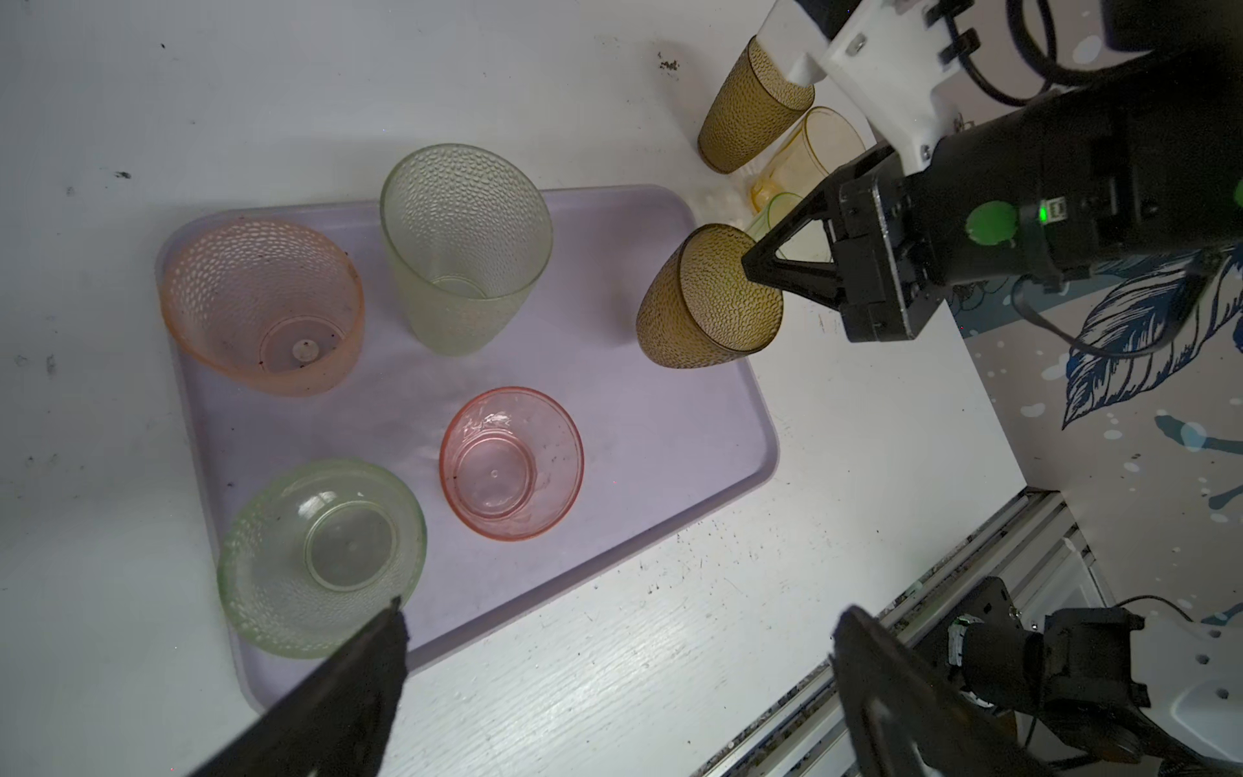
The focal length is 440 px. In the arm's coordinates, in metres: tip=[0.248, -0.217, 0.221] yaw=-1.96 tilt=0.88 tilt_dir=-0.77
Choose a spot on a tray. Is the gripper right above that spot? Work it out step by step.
Tray: at (680, 438)
Going straight down, the gripper lands at: (476, 572)
Error right in the image: about 0.151 m
Error up in the image: about 0.091 m
Image right, in the arm's axes = (cos(yaw), sin(yaw)) = (cos(-1.96), sin(-1.96)) = (-0.379, -0.925)
Image up, in the arm's axes = (-sin(yaw), cos(yaw)) = (0.925, -0.379)
Move = error right * image right + error up * image up = 0.151 * (-0.379, -0.925) + 0.091 * (0.925, -0.379) = (0.027, -0.174) m
New position = tip + move = (0.248, -0.217) + (0.027, -0.174) = (0.275, -0.391) m
Length of the move = sqrt(0.027^2 + (-0.174)^2) = 0.176 m
Lined up (within 0.02 m)? 0.176 >= 0.02, so no
